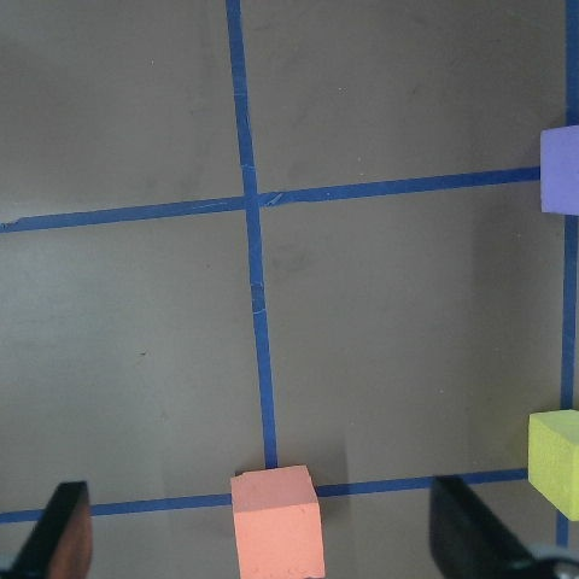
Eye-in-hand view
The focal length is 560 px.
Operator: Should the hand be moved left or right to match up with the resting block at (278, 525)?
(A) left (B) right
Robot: (B) right
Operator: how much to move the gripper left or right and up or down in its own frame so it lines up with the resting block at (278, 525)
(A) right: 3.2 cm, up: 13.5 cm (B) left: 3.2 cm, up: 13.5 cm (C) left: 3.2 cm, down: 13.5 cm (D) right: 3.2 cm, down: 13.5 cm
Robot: (D) right: 3.2 cm, down: 13.5 cm
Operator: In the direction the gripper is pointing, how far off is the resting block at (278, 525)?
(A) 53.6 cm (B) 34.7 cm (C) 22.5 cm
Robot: (C) 22.5 cm
